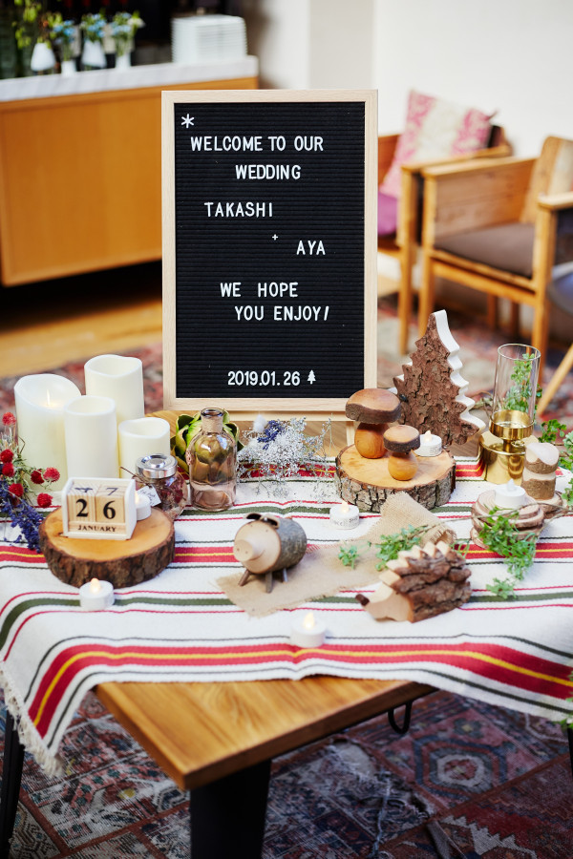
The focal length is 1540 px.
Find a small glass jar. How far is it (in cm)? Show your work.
Location: (212, 463)
Edge pixels: (211, 408), (213, 509)
Apparent size = √((213 − 211)² + (509 − 408)²) = 101 px
Physical size ≈ 13.0 cm
Depth = focal length × physical size / apparent size = 1540 × 13.0 / 101 = 198.2 cm
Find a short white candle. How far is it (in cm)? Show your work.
Location: (44, 420)
Edge pixels: (41, 373), (50, 491)
Apparent size = √((50 − 41)² + (491 − 373)²) = 118 px
Physical size ≈ 15.2 cm
Depth = focal length × physical size / apparent size = 1540 × 15.2 / 118 = 198.4 cm
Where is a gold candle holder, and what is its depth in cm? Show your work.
Location: (510, 413)
Edge pixels: (498, 483), (521, 344)
Apparent size = √((521 − 498)² + (483 − 344)²) = 141 px
Physical size ≈ 18.7 cm
Depth = focal length × physical size / apparent size = 1540 × 18.7 / 141 = 204.2 cm
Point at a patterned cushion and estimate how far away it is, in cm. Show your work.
Location: (435, 135)
Edge pixels: (380, 185), (480, 111)
Apparent size = √((480 − 380)² + (185 − 111)²) = 124 px
Physical size ≈ 37.7 cm
Depth = focal length × physical size / apparent size = 1540 × 37.7 / 124 = 468.2 cm
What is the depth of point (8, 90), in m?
4.493
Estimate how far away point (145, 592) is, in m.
1.790
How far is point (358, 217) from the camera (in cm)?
216.7
